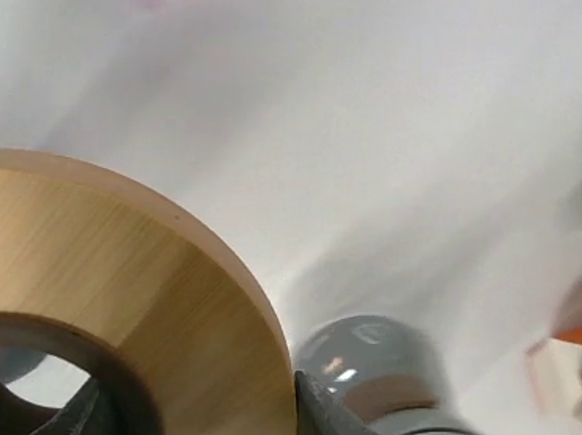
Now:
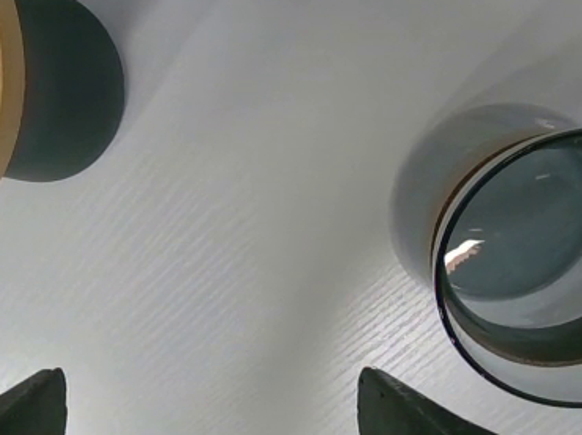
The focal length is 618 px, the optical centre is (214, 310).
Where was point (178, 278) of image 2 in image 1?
out of view
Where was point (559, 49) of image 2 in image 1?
[400, 274]
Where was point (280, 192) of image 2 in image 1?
hidden
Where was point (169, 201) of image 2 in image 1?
hidden
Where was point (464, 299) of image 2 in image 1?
out of view
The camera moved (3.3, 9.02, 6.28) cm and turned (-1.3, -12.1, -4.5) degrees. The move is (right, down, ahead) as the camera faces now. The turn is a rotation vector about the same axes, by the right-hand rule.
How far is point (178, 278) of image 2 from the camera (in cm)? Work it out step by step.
Same point in image 1: out of view, so can't triangulate
Depth by eye ≈ 31.9 cm
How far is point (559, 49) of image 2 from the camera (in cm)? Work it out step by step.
Same point in image 1: (400, 274)
Lens distortion: small
Without the rotation = (400, 274) rotated by (1.3, 12.1, 4.5) degrees = (558, 277)
Shift in y = 277 - 49 = 228 px
Pixels from centre = 277 - 310 = -33 px
Depth = (focal length × move down - pixels from centre × move ahead) / shift = (618 × 9.02 - (-33) × 6.28) / 228 = (5574.36 - (-207.24)) / 228 = 5781.6 / 228 = 25.4 cm
